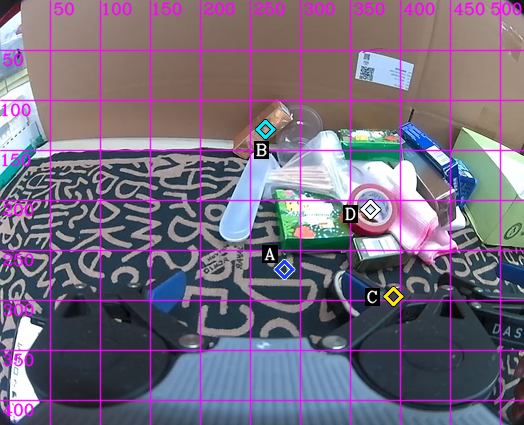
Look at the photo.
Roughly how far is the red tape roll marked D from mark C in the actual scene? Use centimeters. 13.5
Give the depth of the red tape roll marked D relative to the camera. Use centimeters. 20.5
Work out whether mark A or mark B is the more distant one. mark B
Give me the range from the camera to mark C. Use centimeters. 8.4
